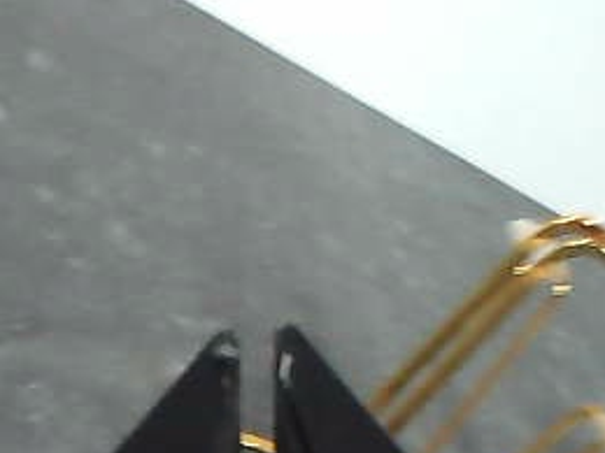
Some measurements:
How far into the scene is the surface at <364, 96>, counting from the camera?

The depth is 83.2 centimetres.

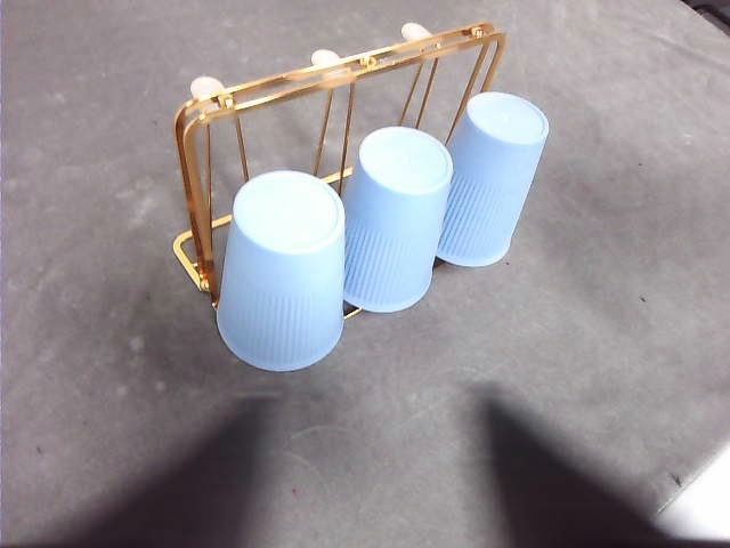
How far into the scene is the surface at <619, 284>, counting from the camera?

The depth is 48.5 centimetres.

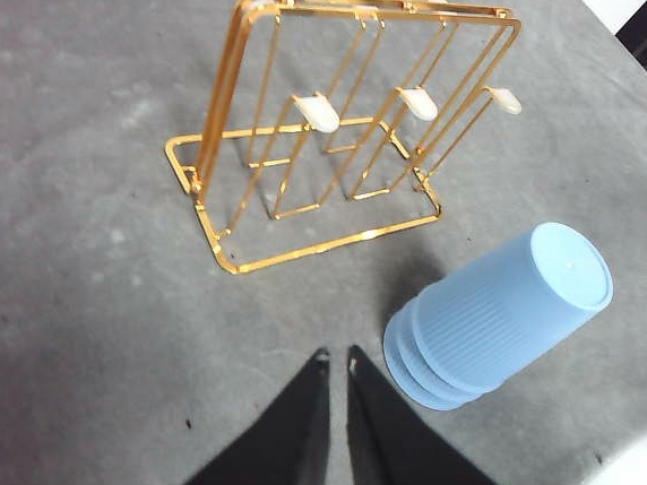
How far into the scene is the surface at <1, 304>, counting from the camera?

The depth is 31.2 centimetres.

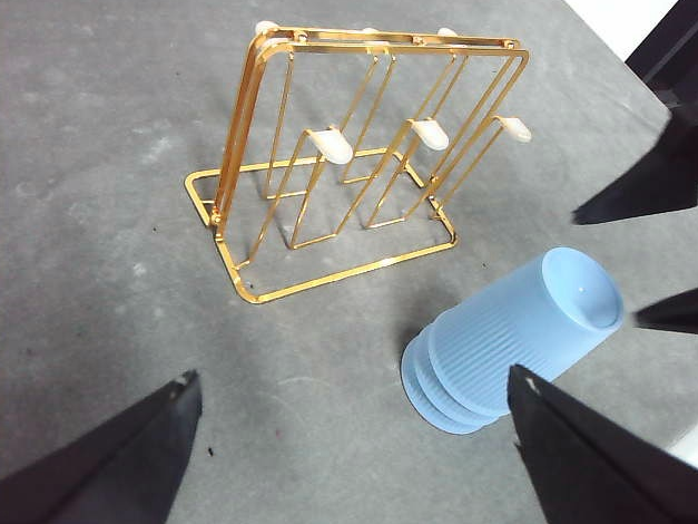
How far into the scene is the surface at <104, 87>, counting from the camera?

The depth is 44.4 centimetres.

